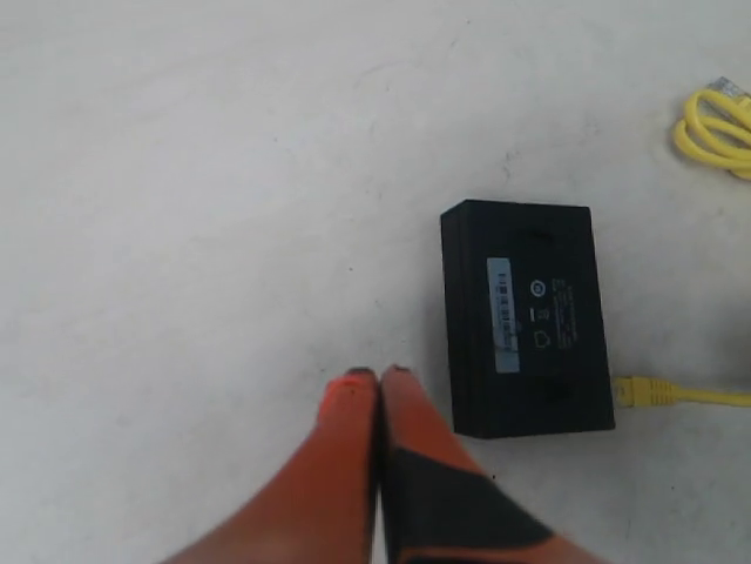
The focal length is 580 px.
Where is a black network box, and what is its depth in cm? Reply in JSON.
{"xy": [528, 355], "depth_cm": 20.0}
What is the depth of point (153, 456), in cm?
17.9
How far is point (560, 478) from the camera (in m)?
0.223
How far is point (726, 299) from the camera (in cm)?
26.8
